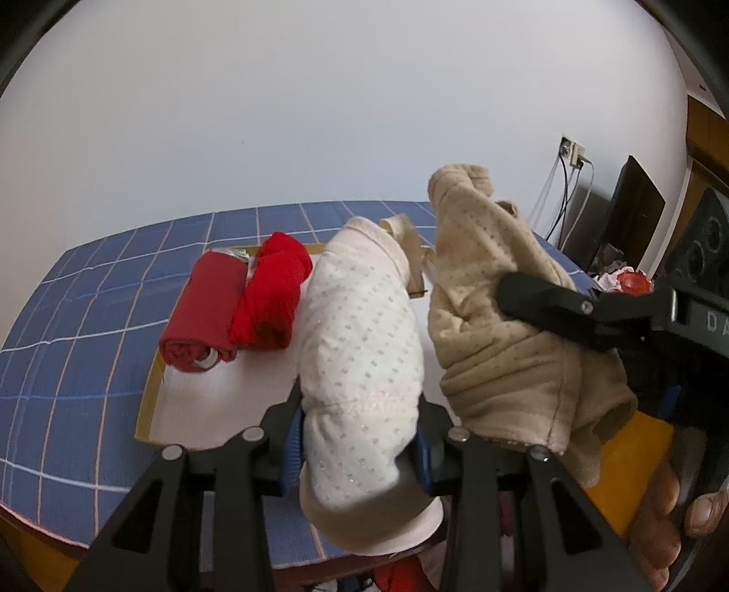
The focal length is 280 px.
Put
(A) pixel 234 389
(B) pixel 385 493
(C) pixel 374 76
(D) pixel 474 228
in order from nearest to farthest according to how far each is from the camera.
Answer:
(B) pixel 385 493
(D) pixel 474 228
(A) pixel 234 389
(C) pixel 374 76

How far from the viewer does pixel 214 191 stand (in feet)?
1.56

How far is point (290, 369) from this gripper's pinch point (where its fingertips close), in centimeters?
12.4

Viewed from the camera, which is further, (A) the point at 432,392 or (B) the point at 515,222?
(A) the point at 432,392

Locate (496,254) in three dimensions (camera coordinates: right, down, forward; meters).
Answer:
(0.055, -0.023, 0.101)

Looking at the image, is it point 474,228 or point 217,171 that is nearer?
point 474,228

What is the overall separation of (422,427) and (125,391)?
26.3 cm

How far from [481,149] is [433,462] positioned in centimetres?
76.7

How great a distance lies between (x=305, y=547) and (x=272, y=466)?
122 mm

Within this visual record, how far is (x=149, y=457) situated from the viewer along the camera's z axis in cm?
15.1

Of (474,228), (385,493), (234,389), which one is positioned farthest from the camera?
(234,389)

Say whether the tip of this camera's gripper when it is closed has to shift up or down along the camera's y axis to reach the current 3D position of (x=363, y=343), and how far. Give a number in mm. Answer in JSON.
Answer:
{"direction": "up", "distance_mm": 25}

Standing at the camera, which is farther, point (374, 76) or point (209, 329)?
point (374, 76)

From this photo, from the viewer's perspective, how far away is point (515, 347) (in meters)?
0.09

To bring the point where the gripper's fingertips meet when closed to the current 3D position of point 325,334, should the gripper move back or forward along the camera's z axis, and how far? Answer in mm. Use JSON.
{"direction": "back", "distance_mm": 34}

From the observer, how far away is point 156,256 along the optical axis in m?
0.36

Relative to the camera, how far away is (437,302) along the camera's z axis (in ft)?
0.40

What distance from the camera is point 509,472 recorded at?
61 mm

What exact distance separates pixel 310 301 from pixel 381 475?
70mm

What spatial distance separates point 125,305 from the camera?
27.1 centimetres

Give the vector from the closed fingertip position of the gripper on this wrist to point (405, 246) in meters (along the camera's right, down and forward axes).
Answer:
(0.025, -0.069, 0.012)

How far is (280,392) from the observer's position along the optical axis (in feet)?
0.72

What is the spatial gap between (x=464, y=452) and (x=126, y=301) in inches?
15.61

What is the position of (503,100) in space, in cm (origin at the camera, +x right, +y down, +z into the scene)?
(37.9, -55.4, 50.5)

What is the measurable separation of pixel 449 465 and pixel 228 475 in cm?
6.0

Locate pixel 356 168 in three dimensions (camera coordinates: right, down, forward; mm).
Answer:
(-4, -309, 549)

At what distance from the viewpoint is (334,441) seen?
0.08 metres
